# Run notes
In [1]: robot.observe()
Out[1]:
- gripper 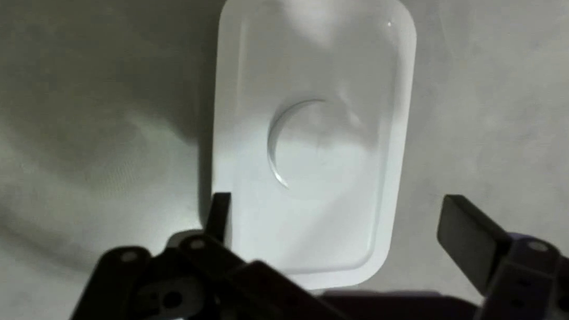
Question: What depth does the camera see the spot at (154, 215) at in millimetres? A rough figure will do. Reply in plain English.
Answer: Somewhere near 216 millimeters.

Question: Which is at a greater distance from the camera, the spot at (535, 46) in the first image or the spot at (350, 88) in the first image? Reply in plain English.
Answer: Probably the spot at (535, 46) in the first image.

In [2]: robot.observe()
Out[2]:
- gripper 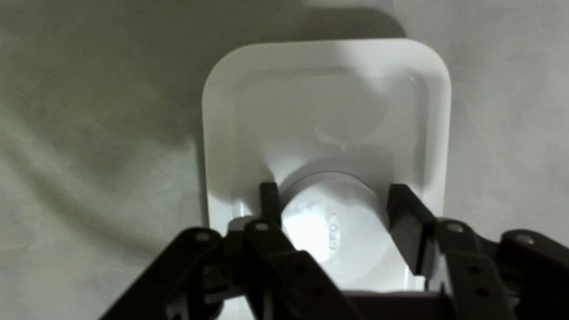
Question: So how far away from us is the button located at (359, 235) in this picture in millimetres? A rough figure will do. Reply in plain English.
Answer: Looks like 193 millimeters.

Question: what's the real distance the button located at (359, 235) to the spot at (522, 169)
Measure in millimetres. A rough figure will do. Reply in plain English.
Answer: I'd say 102 millimeters.

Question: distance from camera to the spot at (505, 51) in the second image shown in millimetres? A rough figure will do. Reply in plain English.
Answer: Looks like 200 millimeters.

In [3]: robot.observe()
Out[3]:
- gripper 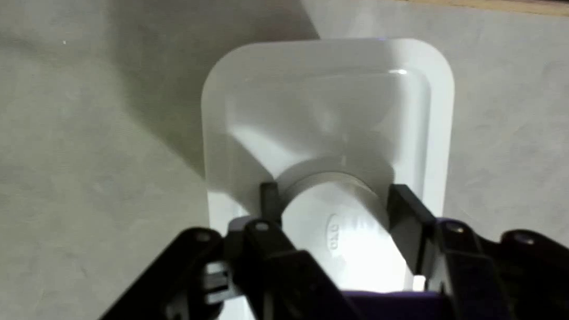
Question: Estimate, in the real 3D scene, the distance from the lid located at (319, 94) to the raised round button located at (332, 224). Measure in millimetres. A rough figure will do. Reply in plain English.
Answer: Estimated: 56 millimeters.

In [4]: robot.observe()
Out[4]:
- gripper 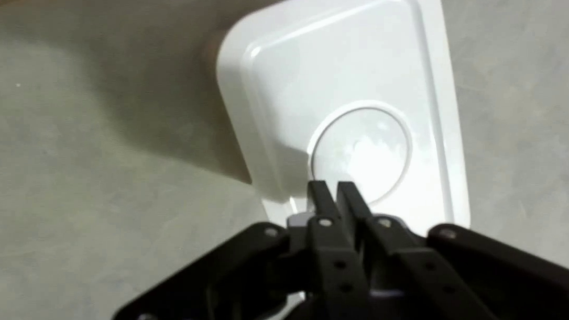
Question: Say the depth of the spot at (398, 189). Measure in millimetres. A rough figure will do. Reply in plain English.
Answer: Somewhere near 202 millimeters.

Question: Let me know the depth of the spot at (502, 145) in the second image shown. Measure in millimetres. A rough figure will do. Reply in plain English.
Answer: Depth: 213 millimeters.

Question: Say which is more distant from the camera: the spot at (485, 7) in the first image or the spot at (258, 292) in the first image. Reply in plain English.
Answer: The spot at (485, 7) in the first image, I'd say.

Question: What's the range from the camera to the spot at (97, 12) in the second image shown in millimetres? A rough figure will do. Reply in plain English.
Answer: Approximately 177 millimeters.

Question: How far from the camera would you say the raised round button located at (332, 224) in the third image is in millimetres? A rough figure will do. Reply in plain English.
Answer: Its depth is about 165 millimeters.

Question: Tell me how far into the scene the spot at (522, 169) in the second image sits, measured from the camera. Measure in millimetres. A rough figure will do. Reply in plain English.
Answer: Depth: 217 millimeters.

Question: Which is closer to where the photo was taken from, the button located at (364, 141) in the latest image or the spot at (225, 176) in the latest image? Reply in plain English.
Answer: The button located at (364, 141) in the latest image, it seems.

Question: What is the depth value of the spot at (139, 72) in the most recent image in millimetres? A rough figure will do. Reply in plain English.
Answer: I'd say 302 millimeters.

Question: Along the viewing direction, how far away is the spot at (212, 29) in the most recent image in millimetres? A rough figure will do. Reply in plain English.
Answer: Close to 306 millimeters.

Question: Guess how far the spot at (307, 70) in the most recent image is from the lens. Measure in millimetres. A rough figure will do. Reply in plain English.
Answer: Close to 172 millimeters.

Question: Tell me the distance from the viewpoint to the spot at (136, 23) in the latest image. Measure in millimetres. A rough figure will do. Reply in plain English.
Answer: The spot at (136, 23) in the latest image sits about 290 millimeters away.

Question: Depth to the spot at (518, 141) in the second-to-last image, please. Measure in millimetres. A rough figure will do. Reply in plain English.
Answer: I'd say 369 millimeters.

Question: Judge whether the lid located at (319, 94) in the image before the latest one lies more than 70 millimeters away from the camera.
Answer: yes

